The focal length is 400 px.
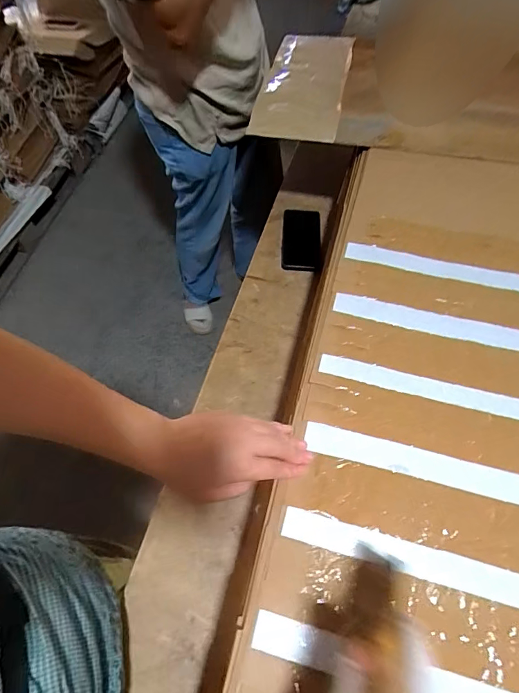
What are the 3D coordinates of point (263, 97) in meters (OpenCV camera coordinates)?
(0.007, -0.405, 0.659)

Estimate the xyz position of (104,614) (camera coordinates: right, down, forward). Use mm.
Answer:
(-162, 279, 423)

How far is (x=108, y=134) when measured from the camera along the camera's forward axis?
1.49 meters

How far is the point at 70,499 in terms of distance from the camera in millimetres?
1258

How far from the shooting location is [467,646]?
1.084 feet

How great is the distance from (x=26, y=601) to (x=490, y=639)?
0.38 m

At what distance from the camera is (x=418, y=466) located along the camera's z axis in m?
0.40

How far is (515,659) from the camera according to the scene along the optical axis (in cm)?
32.2

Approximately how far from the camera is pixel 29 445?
1.25 m

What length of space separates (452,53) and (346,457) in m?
0.81

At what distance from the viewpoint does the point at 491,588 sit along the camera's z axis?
347mm

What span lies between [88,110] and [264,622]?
1620 millimetres

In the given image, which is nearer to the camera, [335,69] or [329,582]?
[329,582]

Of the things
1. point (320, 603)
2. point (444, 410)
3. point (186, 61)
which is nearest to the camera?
point (320, 603)

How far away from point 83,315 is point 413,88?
3.922 feet

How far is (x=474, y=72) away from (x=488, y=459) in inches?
29.83

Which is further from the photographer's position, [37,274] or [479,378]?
[37,274]

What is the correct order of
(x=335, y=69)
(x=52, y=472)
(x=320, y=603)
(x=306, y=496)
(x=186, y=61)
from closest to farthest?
(x=320, y=603), (x=306, y=496), (x=186, y=61), (x=335, y=69), (x=52, y=472)

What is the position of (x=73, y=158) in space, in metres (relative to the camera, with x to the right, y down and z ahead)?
(-0.680, -0.688, 1.481)

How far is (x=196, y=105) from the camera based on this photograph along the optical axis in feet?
2.26

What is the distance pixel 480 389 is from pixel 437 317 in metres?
0.10

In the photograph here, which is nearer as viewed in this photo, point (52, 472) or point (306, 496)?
point (306, 496)

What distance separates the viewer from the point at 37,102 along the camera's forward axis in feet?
4.13
